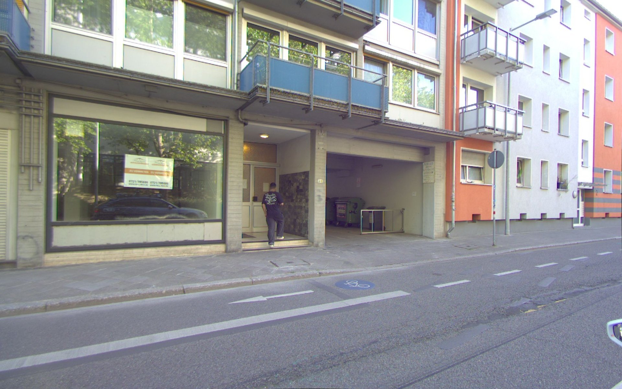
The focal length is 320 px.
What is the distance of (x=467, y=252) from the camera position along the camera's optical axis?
951 cm

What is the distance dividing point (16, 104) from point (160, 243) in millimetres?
3703

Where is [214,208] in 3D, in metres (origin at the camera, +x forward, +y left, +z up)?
(8.70, 2.69, -0.31)

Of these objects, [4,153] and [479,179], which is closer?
[4,153]

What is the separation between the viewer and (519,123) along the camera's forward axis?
1480 cm

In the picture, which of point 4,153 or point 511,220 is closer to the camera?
point 4,153

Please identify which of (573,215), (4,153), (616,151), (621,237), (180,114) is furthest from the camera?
(616,151)

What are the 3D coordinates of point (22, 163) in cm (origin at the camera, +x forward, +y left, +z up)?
(611, 557, 61)

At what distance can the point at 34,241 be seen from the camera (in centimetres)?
625

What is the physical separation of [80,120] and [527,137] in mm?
17411

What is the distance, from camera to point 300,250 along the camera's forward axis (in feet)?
28.2

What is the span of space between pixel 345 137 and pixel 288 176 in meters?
2.36

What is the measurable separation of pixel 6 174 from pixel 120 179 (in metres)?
1.87

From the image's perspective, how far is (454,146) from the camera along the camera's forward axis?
40.8 feet

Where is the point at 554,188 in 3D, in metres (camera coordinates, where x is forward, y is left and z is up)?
(16.53, -12.48, 0.43)

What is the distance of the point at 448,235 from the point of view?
12.3 meters

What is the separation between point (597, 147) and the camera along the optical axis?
63.1ft

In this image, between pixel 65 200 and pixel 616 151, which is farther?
pixel 616 151

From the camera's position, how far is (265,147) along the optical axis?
11659mm

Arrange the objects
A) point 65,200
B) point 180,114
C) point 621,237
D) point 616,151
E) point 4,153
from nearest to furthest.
point 4,153, point 180,114, point 65,200, point 621,237, point 616,151

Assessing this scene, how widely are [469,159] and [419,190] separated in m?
2.67

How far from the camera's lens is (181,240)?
25.3 feet

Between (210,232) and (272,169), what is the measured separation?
4.04m
